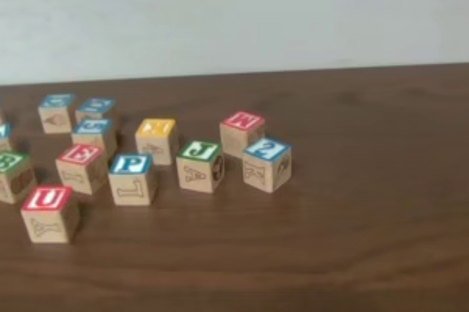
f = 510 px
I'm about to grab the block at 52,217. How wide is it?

around 3.9 centimetres

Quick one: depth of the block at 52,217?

around 36.1 centimetres

